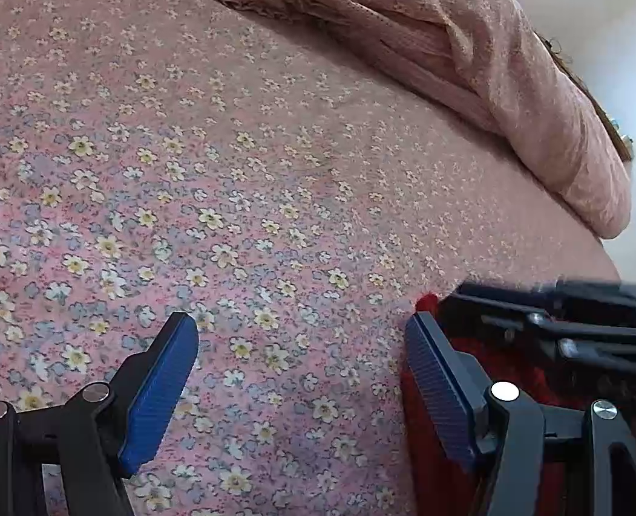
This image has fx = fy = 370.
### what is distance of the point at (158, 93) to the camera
17.7 cm.

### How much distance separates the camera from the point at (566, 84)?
44.5 cm.

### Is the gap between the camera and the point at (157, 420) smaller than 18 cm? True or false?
True.

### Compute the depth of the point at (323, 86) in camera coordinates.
27.9 cm.

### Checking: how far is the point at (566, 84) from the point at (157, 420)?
64.3 cm.

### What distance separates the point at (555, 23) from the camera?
185.9 cm.

